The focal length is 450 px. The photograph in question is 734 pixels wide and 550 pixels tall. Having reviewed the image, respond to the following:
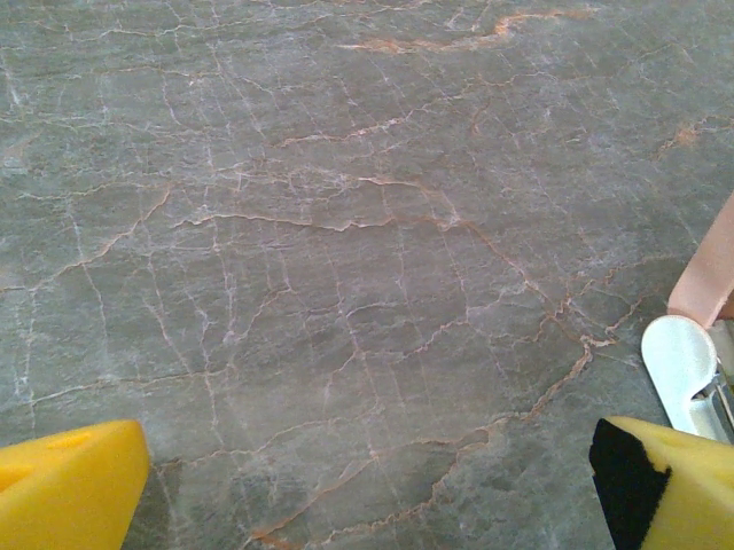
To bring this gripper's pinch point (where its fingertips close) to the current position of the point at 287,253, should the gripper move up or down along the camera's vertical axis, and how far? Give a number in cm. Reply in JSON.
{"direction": "up", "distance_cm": 4.2}

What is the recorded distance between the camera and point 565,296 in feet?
0.560

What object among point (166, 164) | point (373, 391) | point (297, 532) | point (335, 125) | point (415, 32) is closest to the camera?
point (297, 532)

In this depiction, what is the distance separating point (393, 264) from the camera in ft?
0.528

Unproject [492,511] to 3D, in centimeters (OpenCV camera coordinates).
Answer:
(3.8, 6.8, 12.9)

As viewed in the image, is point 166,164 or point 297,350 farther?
point 166,164

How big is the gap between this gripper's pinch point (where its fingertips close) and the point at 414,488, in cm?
4.5

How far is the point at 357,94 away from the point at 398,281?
9.2cm

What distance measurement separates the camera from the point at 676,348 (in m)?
0.150

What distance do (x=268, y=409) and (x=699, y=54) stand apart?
33.3 cm

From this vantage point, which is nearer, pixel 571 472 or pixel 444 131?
pixel 571 472

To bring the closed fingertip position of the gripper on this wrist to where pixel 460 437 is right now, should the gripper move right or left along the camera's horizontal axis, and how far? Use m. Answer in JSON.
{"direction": "right", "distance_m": 0.029}

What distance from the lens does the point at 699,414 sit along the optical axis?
0.143 metres

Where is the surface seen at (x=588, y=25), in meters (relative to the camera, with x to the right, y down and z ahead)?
(0.137, -0.150, 0.268)

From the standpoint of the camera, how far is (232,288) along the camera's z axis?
14.4 cm

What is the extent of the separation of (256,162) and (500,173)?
10.2 centimetres

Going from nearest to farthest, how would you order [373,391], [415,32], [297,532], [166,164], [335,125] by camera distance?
1. [297,532]
2. [373,391]
3. [166,164]
4. [335,125]
5. [415,32]

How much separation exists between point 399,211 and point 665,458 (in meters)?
0.119

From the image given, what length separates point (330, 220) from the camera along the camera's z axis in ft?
0.538

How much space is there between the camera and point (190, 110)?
0.174 meters

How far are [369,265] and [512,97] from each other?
125 mm

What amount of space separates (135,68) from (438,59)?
137 millimetres

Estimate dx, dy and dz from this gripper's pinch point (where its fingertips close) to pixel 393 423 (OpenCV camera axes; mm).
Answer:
(9, 10, 42)

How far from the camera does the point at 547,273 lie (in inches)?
6.86

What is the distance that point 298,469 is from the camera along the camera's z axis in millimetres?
124

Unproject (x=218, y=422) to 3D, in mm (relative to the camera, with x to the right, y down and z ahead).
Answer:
(-40, 41, 125)
